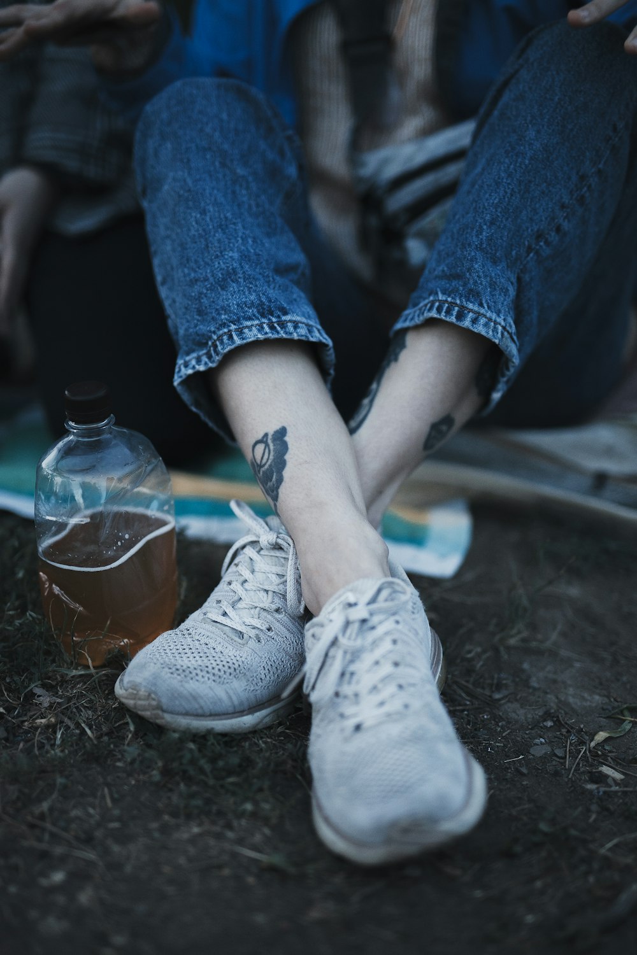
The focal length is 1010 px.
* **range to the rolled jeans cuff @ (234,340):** 78 centimeters.
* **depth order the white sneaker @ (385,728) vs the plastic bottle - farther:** The plastic bottle.
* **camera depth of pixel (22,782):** 71 centimeters.
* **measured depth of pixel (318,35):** 108 centimeters.
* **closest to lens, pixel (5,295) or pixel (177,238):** Pixel (177,238).
